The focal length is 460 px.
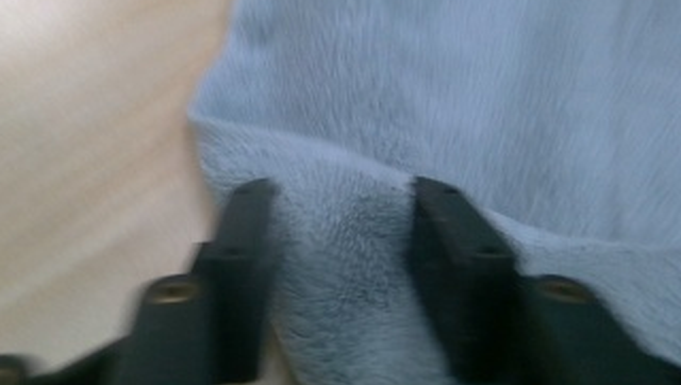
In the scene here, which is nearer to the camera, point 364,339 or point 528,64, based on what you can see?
point 364,339

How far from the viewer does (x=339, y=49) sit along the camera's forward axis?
14.8 centimetres

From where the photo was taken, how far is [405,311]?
0.10 metres

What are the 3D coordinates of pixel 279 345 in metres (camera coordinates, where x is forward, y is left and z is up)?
(0.095, 0.013, -0.032)

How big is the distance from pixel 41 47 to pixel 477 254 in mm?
150

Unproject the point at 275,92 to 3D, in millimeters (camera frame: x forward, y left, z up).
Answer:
(142, 20, 31)

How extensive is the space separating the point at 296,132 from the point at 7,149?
0.08 metres

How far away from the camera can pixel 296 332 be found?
0.09m

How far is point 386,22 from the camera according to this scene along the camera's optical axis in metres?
0.16

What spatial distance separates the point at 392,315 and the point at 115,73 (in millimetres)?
118

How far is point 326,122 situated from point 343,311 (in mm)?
61

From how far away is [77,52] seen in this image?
5.79 inches

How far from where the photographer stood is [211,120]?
0.13 metres

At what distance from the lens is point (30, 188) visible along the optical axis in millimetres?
121

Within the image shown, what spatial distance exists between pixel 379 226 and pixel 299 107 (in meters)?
0.05

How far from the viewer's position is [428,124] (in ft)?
0.49

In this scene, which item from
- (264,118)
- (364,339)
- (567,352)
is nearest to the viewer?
(567,352)

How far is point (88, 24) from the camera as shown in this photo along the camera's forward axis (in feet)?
0.50

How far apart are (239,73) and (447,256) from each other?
3.67 inches

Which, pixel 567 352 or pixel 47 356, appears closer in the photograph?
pixel 567 352

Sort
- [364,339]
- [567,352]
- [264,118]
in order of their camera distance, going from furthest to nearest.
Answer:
[264,118] → [364,339] → [567,352]

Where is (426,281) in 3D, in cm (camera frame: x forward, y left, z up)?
(9.3, -1.7, -1.8)

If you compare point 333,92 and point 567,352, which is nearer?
point 567,352
